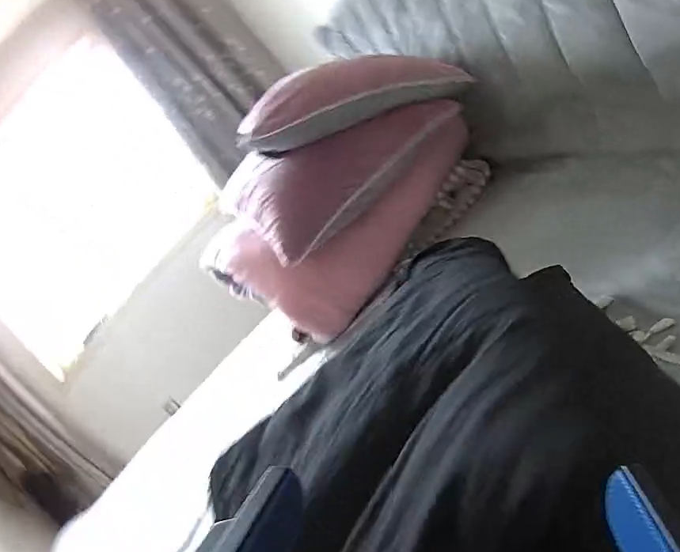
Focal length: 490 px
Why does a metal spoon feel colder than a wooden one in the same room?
Metal conducts heat away from your hand faster than wood does.

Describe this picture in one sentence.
A tilted view of a room shows a stack of pink and gray pillows and a dark cloth in front of a padded gray backing, with a bright window and curtains on the left.

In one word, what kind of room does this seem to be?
Bedroom

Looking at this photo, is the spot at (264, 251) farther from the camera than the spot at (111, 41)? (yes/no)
no

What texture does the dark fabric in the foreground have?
Wrinkled, with soft folds

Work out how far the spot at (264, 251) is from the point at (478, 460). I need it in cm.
about 73.6 cm

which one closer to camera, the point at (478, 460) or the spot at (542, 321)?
the point at (478, 460)

